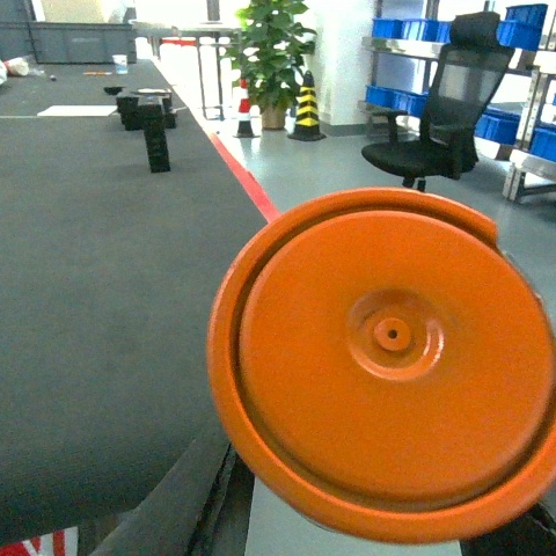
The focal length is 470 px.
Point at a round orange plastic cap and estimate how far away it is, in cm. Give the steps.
Pixel: (388, 390)
Endpoints: (236, 447), (537, 297)
Apparent span = √((537 − 236)² + (447 − 297)²) = 336 px
True span ≈ 4.7 cm
Distance = focal length × true span ÷ apparent span = 470 × 4.7 ÷ 336 = 6.6 cm
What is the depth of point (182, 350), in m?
0.459
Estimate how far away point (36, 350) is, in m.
0.451
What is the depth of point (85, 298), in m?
0.533
